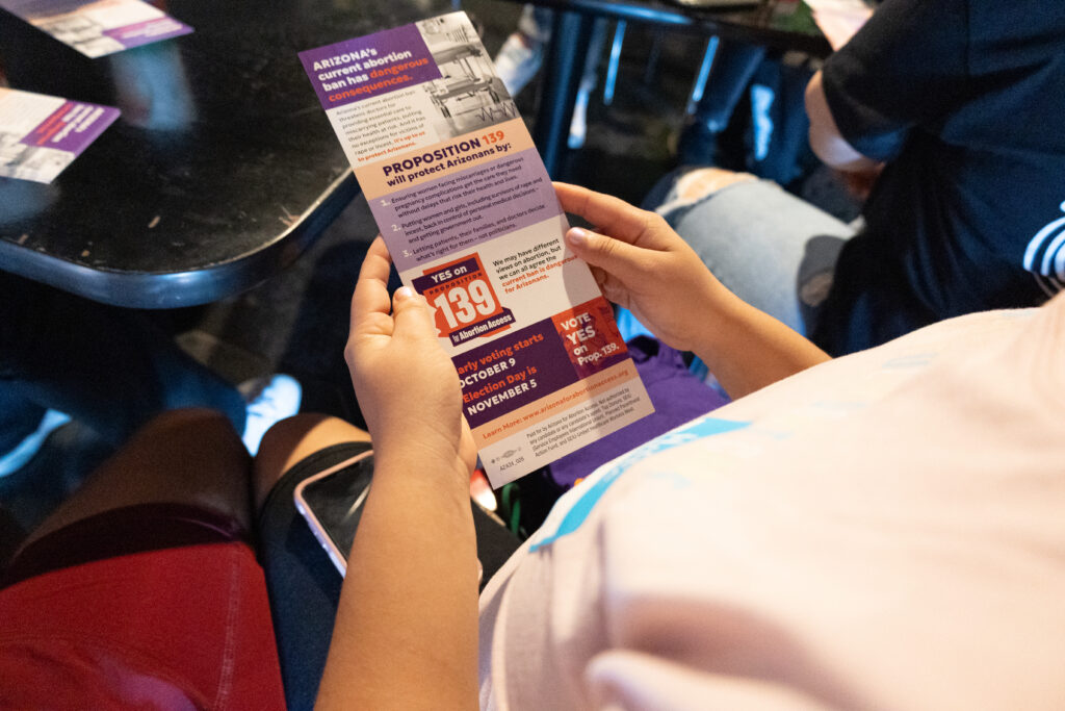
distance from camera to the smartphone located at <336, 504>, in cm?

46.4 centimetres

